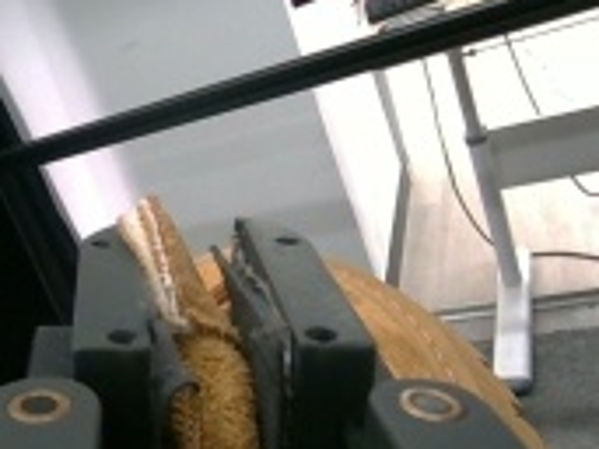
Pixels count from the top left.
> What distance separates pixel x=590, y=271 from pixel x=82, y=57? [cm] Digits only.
124
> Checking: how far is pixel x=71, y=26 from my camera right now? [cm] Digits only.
166
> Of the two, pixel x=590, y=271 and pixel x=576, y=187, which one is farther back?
pixel x=576, y=187
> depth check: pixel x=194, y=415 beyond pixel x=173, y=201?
no
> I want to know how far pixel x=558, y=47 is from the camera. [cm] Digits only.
203
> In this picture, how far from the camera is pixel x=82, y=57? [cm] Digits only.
169
